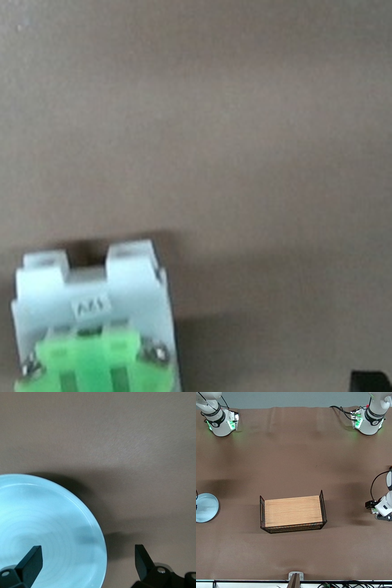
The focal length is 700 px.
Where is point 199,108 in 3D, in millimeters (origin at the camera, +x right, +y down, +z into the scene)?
(1, -22, 172)

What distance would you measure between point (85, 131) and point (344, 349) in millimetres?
91

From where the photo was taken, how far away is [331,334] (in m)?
0.190

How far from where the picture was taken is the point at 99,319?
16.5cm

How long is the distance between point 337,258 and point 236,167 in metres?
0.036

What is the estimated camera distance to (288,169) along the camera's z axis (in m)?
0.177

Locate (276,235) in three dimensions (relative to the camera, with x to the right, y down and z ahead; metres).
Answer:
(0.021, 0.010, 0.182)

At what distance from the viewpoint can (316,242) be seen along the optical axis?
0.600 feet

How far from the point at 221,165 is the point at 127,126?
26mm

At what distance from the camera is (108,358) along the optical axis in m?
0.160

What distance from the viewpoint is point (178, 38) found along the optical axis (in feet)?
0.549

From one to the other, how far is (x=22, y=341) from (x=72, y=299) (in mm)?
15

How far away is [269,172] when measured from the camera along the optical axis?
0.177 m

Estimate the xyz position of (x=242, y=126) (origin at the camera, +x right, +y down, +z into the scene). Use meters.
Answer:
(0.012, -0.018, 0.174)

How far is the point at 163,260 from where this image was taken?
0.602 feet

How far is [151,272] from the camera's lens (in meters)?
0.163
